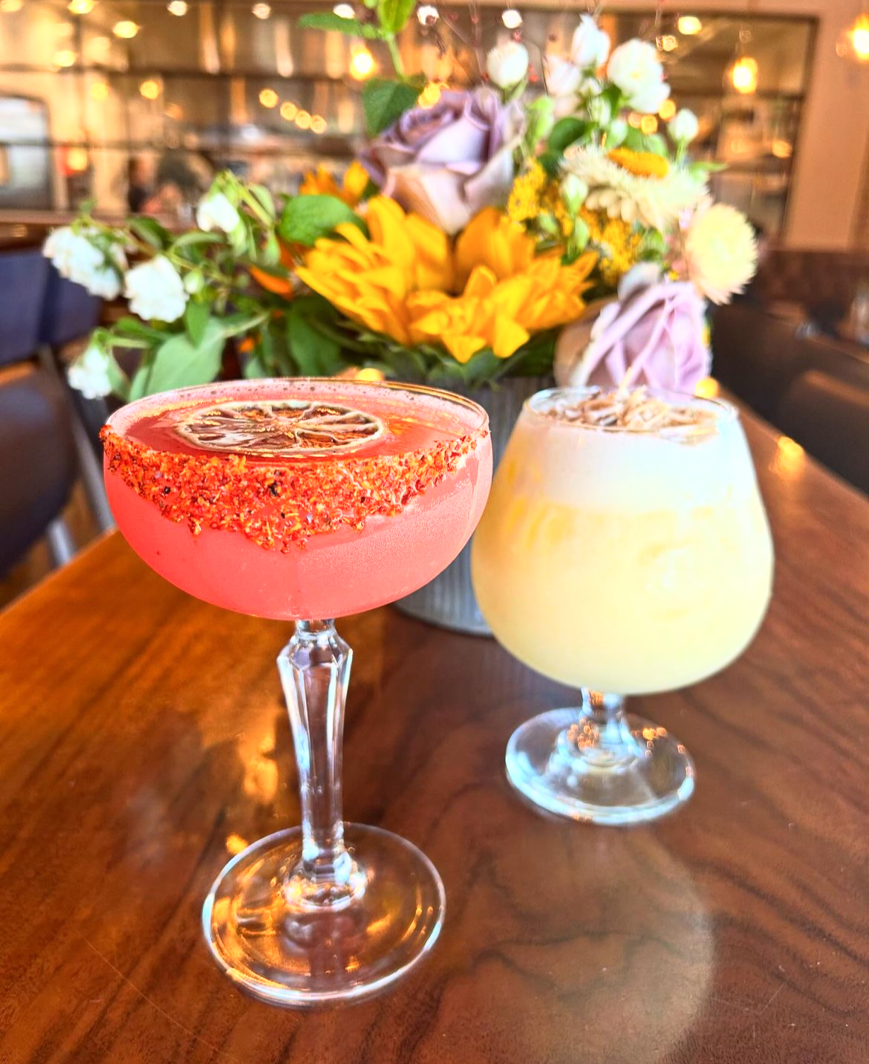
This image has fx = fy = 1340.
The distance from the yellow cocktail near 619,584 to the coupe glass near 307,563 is 114 mm.
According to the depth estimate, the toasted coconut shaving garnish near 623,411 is 421 mm from the camera.
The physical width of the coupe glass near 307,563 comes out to 81 mm.
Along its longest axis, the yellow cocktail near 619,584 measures 133 mm.
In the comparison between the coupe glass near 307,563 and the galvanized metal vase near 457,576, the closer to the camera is the coupe glass.
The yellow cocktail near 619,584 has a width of 93 mm.
